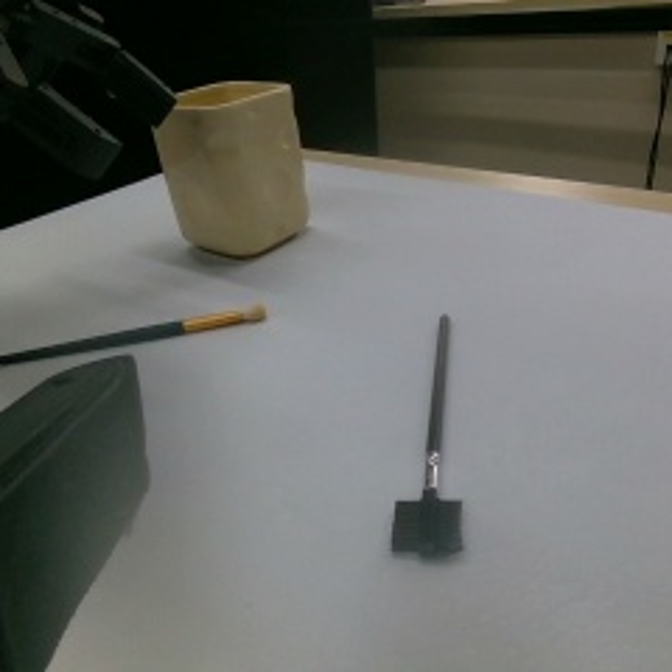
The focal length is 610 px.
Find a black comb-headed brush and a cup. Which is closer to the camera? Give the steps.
Black comb-headed brush: pixel (427, 525), depth ≈ 21.9 cm
Cup: pixel (228, 138), depth ≈ 40.0 cm
Depths: 21.9 < 40.0
Answer: black comb-headed brush
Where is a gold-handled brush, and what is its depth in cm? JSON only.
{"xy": [203, 323], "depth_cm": 36.3}
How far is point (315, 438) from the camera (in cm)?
27.2
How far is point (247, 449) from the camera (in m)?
0.271
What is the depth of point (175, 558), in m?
0.223
